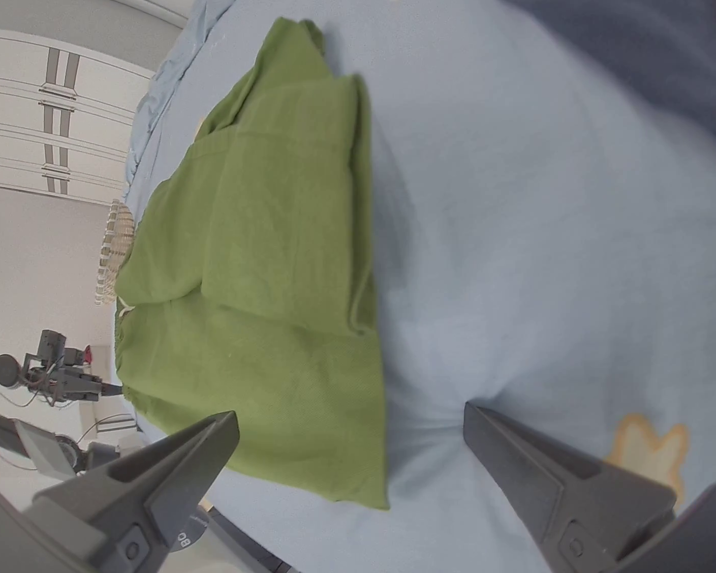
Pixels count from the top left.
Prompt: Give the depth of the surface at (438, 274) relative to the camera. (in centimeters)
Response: around 8.1 centimeters

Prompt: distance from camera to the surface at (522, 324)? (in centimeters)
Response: around 6.5 centimeters

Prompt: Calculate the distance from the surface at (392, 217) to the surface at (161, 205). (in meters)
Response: around 0.216 meters

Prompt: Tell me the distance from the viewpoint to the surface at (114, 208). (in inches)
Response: around 17.4 inches

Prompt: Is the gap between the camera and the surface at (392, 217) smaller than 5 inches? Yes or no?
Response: yes

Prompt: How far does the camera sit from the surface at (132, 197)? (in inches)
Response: around 29.4 inches

